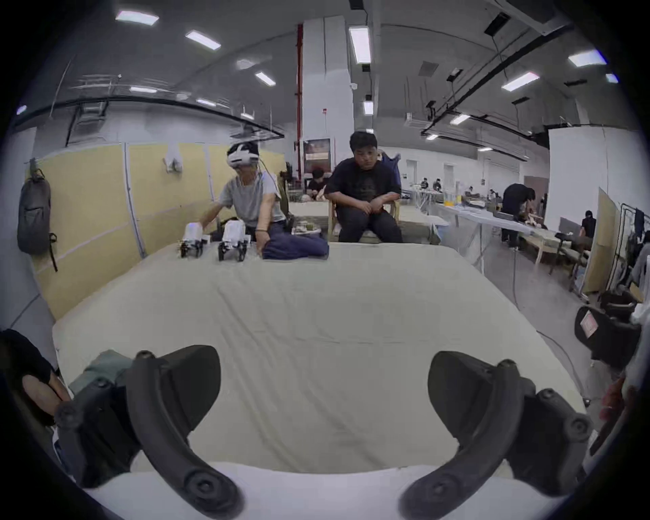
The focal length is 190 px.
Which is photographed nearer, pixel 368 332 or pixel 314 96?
pixel 368 332

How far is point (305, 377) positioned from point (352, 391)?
9.9cm

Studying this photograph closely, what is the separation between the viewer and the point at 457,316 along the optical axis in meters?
0.482

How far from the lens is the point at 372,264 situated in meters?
0.831

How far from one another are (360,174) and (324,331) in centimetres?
131.5

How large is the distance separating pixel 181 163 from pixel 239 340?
1.775 metres

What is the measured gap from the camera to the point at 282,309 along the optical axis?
0.558 metres

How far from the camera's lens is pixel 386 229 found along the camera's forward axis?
1.349 m

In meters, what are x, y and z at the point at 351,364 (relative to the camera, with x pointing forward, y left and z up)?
(0.376, -0.058, -0.225)

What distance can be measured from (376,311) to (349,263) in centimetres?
33.5

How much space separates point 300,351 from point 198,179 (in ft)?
6.429

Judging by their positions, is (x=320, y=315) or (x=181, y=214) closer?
(x=320, y=315)

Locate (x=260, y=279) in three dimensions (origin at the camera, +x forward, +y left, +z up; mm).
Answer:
(733, 256, -74)

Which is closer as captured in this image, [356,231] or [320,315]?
[320,315]

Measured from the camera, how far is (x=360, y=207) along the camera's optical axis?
142.0 cm

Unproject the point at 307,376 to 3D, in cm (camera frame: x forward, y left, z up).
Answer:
(34.9, 3.7, -23.9)

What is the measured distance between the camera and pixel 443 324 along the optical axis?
1.515 ft

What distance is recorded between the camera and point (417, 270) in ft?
2.492

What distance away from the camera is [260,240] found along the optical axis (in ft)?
3.380

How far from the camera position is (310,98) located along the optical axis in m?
3.122

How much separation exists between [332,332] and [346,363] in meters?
0.103

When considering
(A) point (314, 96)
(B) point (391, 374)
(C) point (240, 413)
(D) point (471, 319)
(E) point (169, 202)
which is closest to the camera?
(C) point (240, 413)

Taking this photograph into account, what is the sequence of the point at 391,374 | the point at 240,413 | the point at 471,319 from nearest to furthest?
the point at 240,413 → the point at 391,374 → the point at 471,319
